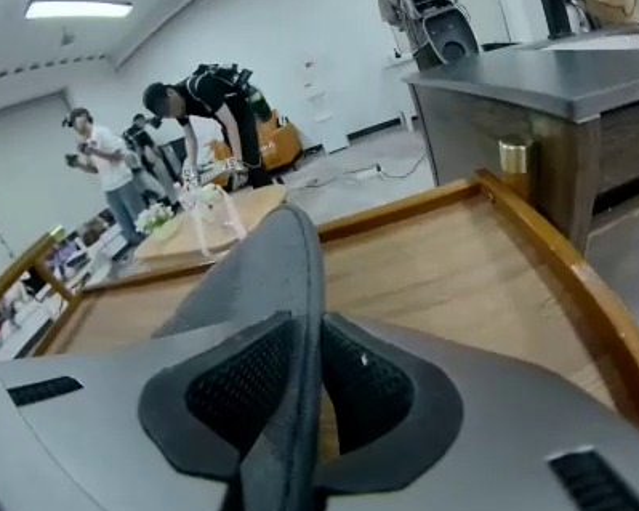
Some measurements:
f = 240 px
Operator: How far away does the surface at (506, 301) sit from the point where this was shot (feet)?
Robot: The depth is 0.4 ft.
Operator: Depth of the surface at (273, 193) from the viewer (feet)?
Robot: Its depth is about 3.5 ft.
Operator: What is the true 3D distance from the surface at (357, 24) to the surface at (506, 301) (feet)?
Robot: Around 10.3 ft, point to point.
Operator: Distance between the surface at (284, 60) and the surface at (132, 40) please
Answer in feet.
Robot: The distance is about 8.0 ft.
